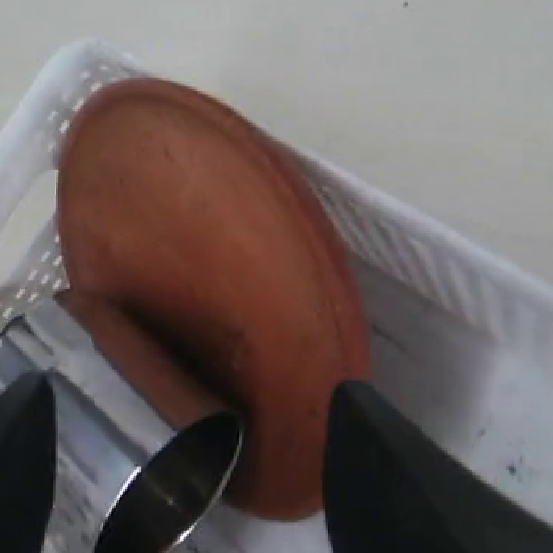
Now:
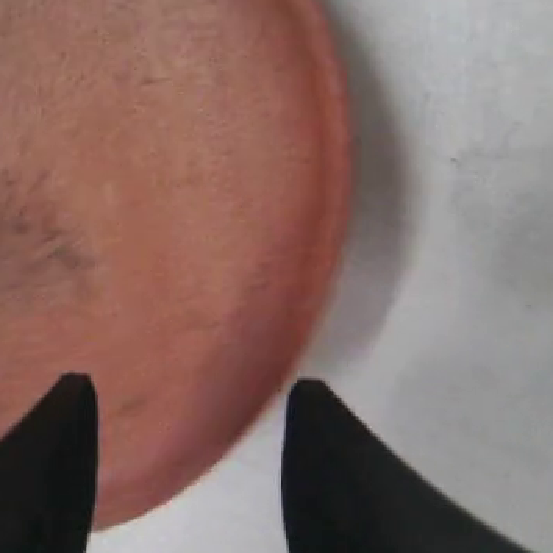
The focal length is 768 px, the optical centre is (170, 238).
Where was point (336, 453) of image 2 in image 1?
on the gripper
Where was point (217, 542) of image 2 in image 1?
out of view
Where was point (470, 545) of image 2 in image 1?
on the gripper
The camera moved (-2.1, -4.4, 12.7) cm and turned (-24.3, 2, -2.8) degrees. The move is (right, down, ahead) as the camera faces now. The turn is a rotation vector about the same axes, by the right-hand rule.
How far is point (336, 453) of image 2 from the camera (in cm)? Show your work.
Same point in image 1: it moves with the camera, so can't triangulate
Depth by eye ≈ 9.2 cm
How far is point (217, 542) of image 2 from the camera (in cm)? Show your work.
Same point in image 1: out of view, so can't triangulate
Depth by eye ≈ 18.7 cm
